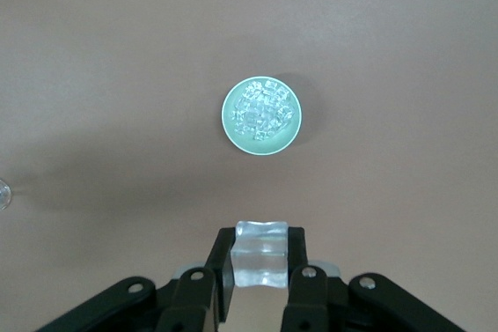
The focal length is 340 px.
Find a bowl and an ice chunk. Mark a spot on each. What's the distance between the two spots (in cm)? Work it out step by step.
Bowl: at (261, 114), depth: about 60.7 cm
Ice chunk: at (259, 254), depth: about 14.1 cm
Offset across the image: about 7.3 cm
Depth offset = 60.7 - 14.1 = 46.6 cm
Distance = sqrt(offset across the image^2 + depth offset^2) = sqrt(7.3^2 + 46.6^2) = 47.2 cm
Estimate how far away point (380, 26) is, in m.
0.600
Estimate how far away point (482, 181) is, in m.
0.646
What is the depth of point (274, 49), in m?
0.609
